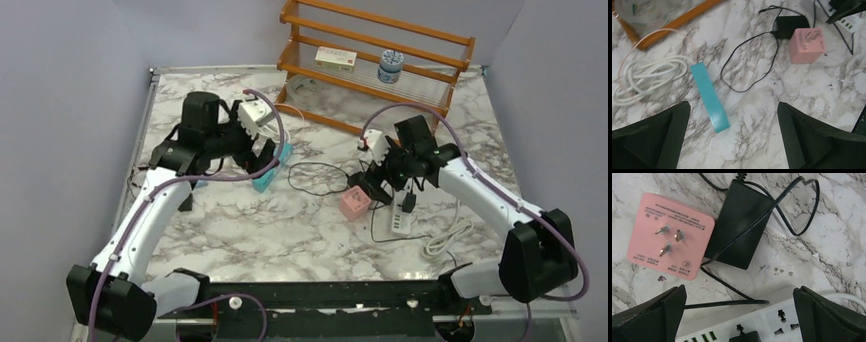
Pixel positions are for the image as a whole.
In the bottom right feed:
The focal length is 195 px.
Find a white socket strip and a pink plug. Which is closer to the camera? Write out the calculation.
White socket strip: at (781, 318), depth ≈ 22.2 cm
Pink plug: at (669, 237), depth ≈ 16.0 cm
Comparison: 16.0 < 22.2
Closer: pink plug
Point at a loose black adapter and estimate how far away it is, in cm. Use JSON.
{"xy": [739, 229], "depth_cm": 17.6}
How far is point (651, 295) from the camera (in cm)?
23.7
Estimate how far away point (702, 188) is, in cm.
20.8
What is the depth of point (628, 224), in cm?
21.5
